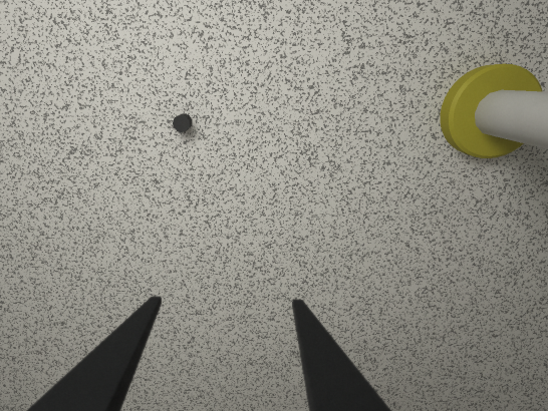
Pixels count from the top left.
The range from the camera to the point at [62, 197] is 39.0 cm.
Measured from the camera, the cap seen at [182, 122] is 35.5 cm away.
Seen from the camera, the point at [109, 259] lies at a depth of 41.7 cm.
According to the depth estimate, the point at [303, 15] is 34.8 cm from the camera.
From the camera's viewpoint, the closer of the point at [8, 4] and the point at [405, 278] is the point at [8, 4].
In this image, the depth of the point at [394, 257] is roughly 43.8 cm.
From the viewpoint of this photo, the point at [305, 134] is 38.5 cm away.
